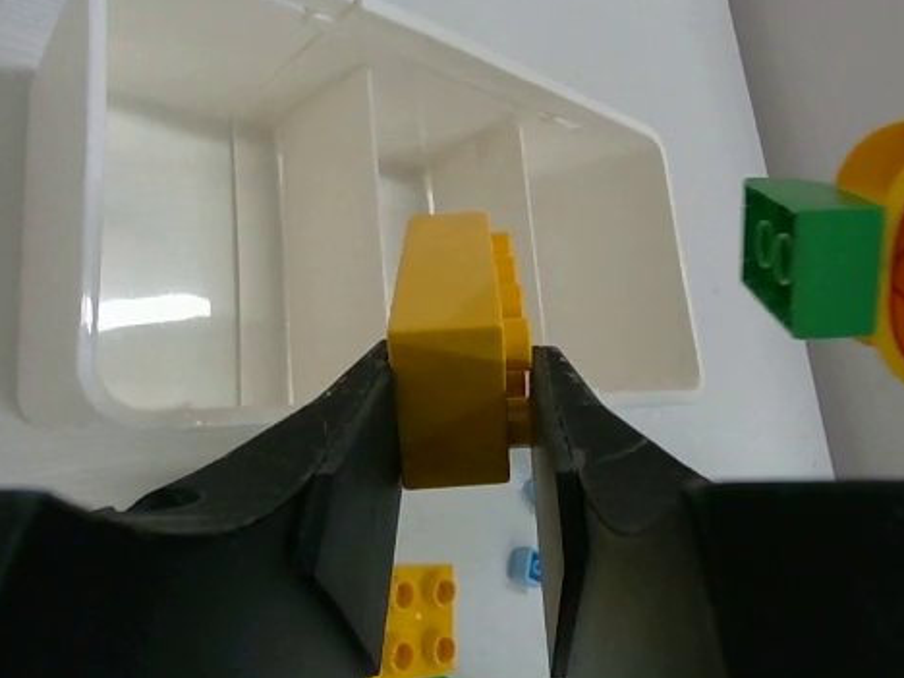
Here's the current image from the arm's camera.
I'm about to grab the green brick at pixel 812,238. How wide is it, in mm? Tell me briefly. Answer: The green brick at pixel 812,238 is roughly 35 millimetres across.
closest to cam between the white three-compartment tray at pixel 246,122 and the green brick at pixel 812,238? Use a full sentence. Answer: The nearer to the camera, of the white three-compartment tray at pixel 246,122 and the green brick at pixel 812,238, is the green brick.
